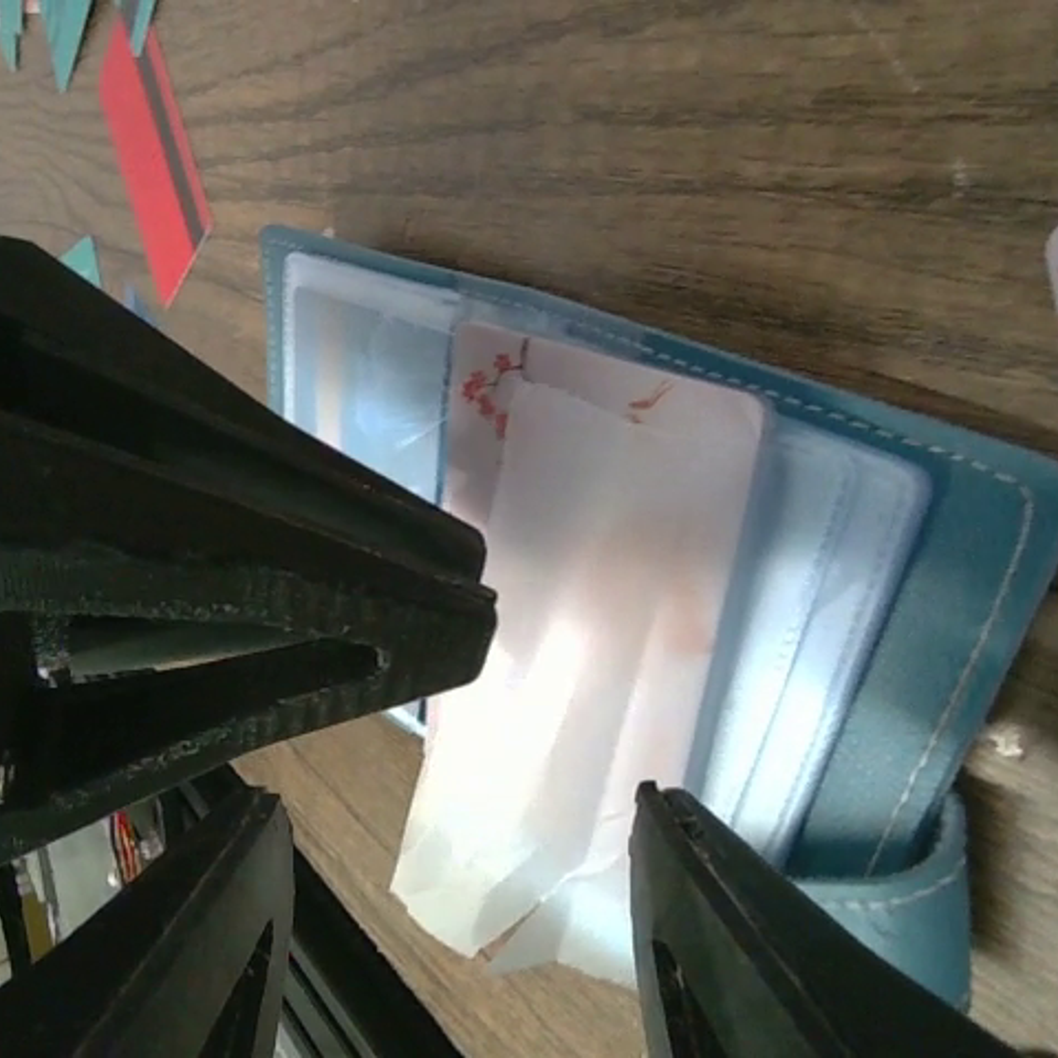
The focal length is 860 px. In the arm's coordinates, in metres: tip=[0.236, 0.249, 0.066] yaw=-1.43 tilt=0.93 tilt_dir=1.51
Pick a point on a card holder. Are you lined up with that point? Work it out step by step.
Card holder: pixel (992, 512)
Going straight down, the gripper lands at: (685, 736)
Gap right in the image ≈ 0.029 m
Gap up in the image ≈ 0.035 m
Image right, in the arm's axes = (cos(yaw), sin(yaw)) = (cos(-1.43), sin(-1.43)) = (0.140, -0.990)
Image up, in the arm's axes = (-sin(yaw), cos(yaw)) = (0.990, 0.140)
Move = gap right × image right + gap up × image up = 0.029 × (0.140, -0.990) + 0.035 × (0.990, 0.140) = (0.039, -0.024) m
Target = tip + move = (0.236, 0.249) + (0.039, -0.024) = (0.275, 0.225) m
Length of the move = √(0.039² + (-0.024)²) = 0.046 m
Lined up (within 0.02 m)? 0.046 ≥ 0.02, so no
